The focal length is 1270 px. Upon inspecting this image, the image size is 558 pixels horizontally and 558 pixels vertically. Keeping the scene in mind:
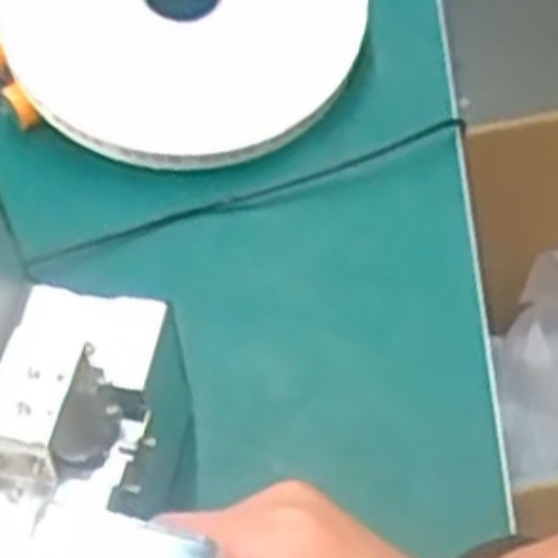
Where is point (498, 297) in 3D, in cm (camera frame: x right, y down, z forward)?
(23.4, 2.0, 135.3)

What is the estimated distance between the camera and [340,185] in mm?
607

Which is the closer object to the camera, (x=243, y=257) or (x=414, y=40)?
(x=243, y=257)

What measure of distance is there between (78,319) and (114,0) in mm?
228

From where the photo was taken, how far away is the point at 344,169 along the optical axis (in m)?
0.611

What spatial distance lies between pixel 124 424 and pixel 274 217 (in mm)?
173

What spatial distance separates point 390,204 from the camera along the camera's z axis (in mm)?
601

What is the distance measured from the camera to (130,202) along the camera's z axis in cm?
60.4

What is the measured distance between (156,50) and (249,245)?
0.116 m

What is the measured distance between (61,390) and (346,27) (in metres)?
0.285

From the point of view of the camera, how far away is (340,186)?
60.6cm

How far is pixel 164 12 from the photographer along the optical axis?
0.639m

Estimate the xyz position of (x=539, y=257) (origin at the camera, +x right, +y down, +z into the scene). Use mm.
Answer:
(267, -22, 1299)

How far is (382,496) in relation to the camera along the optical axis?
513 mm

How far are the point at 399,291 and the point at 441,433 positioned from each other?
0.074m

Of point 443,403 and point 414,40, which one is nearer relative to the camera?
point 443,403

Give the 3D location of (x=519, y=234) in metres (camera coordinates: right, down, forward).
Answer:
(0.242, -0.044, 1.282)

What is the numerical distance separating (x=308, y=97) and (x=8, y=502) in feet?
0.913

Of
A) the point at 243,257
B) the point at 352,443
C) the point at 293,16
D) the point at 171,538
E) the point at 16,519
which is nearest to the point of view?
the point at 171,538

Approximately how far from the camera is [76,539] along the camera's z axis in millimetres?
342

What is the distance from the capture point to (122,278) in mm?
581

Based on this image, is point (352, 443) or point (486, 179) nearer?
point (352, 443)

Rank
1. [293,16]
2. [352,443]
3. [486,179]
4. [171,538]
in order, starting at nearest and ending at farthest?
[171,538]
[352,443]
[293,16]
[486,179]
